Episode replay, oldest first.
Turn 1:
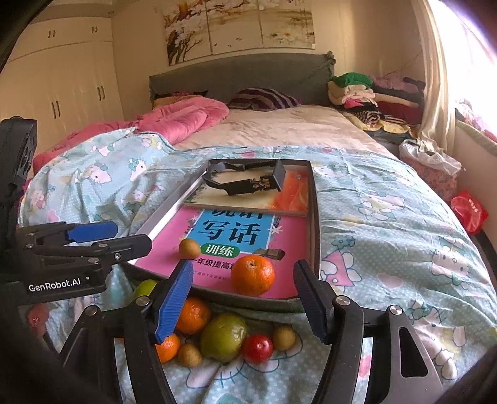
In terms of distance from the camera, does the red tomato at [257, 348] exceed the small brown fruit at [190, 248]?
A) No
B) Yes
A

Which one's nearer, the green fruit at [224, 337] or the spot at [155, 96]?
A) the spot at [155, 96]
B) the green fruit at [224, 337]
B

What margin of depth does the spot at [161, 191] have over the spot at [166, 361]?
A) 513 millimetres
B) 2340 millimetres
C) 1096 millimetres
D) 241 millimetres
D

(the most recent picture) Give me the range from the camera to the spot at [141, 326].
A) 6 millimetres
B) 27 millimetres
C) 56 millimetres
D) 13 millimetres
C

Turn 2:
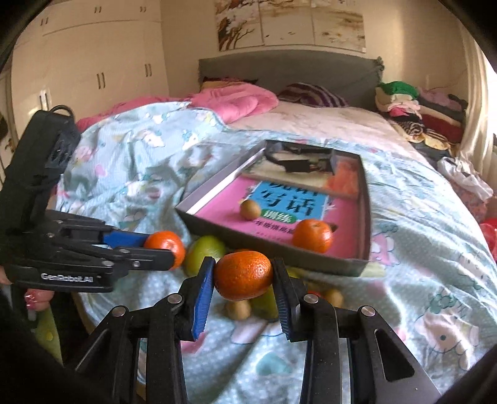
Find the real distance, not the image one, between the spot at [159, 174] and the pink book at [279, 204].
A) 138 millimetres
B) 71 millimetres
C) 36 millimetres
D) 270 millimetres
D

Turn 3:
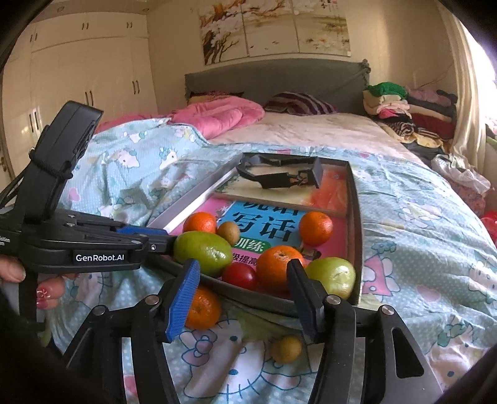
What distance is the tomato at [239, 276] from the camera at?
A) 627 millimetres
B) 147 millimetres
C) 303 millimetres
B

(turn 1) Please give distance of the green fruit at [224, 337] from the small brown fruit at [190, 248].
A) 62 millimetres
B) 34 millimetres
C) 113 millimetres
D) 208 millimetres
C

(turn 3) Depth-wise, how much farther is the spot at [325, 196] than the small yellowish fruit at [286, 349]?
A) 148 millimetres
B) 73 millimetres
A

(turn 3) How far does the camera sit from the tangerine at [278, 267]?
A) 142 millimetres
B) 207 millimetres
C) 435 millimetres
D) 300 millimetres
A

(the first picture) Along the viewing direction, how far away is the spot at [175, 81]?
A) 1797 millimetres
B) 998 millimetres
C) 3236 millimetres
A

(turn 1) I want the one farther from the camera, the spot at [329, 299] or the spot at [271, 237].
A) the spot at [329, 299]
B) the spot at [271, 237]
B

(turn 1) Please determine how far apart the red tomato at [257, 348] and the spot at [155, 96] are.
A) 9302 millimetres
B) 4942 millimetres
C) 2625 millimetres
C

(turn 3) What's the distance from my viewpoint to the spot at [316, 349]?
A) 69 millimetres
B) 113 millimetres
B

